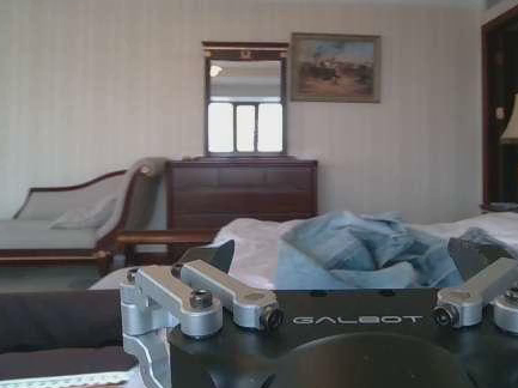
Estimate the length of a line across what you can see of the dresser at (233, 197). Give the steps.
Real span ≈ 113.2 cm
Edges: (166, 201), (315, 194)
Span in pixels = √((315 - 166)² + (201 - 194)²) = 149 px
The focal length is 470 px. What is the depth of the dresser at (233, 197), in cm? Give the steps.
Depth = focal length × real span / span in pixels = 470 × 113.2 / 149 = 357.1 cm
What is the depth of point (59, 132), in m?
3.917
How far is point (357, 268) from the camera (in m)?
0.768
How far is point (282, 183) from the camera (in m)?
3.651
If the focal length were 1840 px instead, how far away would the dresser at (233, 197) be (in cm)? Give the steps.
Depth = focal length × real span / span in pixels = 1840 × 113.2 / 149 = 1397.9 cm
